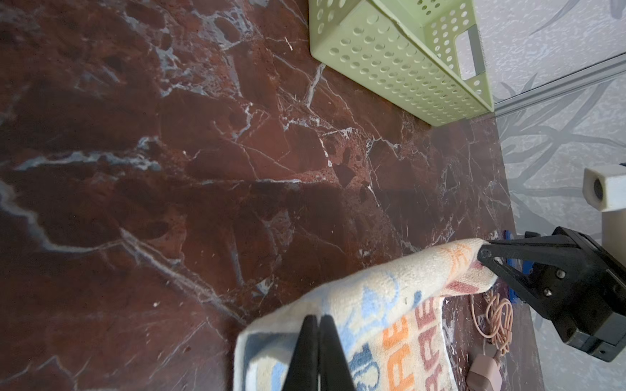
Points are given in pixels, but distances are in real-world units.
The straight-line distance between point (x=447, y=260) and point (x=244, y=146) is 19cm.
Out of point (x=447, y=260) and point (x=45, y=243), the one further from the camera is point (x=447, y=260).
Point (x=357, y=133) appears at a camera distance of 27cm.
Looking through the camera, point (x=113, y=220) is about 13cm away.
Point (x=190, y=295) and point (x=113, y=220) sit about 6cm from each other.
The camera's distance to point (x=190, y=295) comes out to 15cm.
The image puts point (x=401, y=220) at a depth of 30cm.
